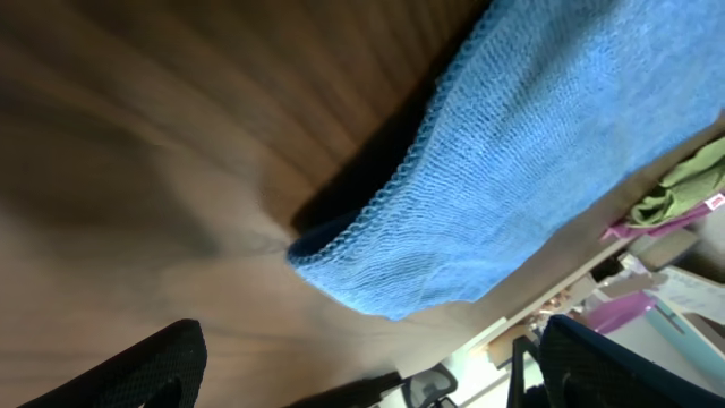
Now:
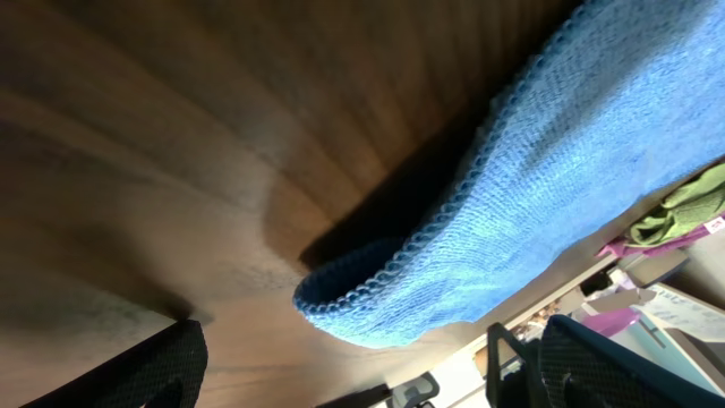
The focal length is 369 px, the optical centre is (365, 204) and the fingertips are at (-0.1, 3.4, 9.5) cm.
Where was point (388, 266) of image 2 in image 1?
[358, 219]
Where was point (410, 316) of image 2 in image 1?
[398, 282]
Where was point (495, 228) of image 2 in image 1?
[473, 200]
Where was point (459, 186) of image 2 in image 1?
[410, 149]
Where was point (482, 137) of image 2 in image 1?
[428, 110]
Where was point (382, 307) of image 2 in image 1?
[365, 265]
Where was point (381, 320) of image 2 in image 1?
[366, 279]
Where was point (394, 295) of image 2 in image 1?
[377, 256]
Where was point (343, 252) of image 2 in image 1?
[329, 218]
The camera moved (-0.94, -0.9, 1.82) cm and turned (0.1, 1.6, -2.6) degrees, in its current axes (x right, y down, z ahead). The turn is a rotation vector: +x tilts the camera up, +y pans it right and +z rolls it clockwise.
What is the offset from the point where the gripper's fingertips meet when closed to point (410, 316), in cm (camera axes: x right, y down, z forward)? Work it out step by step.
In image 1: (398, 282)
Lens distortion: small
With the camera's turn undone = (398, 282) rotated by (-0.1, -1.6, 2.6) degrees = (384, 284)
Disparity in y = 284 - 316 = -32 px
Pixels from centre = 284 - 204 = 80 px
Depth = (focal length * move down - pixels from centre * move ahead) / disparity = (369 * (-0.9) - 80 * 1.82) / (-32) = (-332.1 - 145.6) / (-32) = -477.7 / (-32) = 14.9 cm
Right of the camera = (x - centre x) * depth / focal length = (410 - 365) * 14.9 / 369 = 1.8 cm
Down from the camera = (y - centre y) * depth / focal length = (316 - 204) * 14.9 / 369 = 4.5 cm
From the fingertips = (right, down, depth) - fingertips = (1.8, 4.5, 14.9) - (-0.1, 3.4, 9.5) = (1.9, 1.1, 5.4) cm
If I closed now, would that point be between the fingertips? no
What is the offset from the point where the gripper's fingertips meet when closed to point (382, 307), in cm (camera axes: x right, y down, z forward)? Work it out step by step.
In image 1: (365, 265)
Lens distortion: small
With the camera's turn undone = (365, 265) rotated by (-0.1, -1.6, 2.6) degrees = (352, 265)
Disparity in y = 265 - 307 = -42 px
Pixels from centre = 265 - 204 = 61 px
Depth = (focal length * move down - pixels from centre * move ahead) / disparity = (369 * (-0.9) - 61 * 1.82) / (-42) = (-332.1 - 111.02) / (-42) = -443.12 / (-42) = 10.6 cm
Right of the camera = (x - centre x) * depth / focal length = (382 - 365) * 10.6 / 369 = 0.5 cm
Down from the camera = (y - centre y) * depth / focal length = (307 - 204) * 10.6 / 369 = 3.0 cm
From the fingertips = (right, down, depth) - fingertips = (0.5, 3.0, 10.6) - (-0.1, 3.4, 9.5) = (0.6, -0.4, 1.1) cm
If I closed now, would that point be between the fingertips? maybe
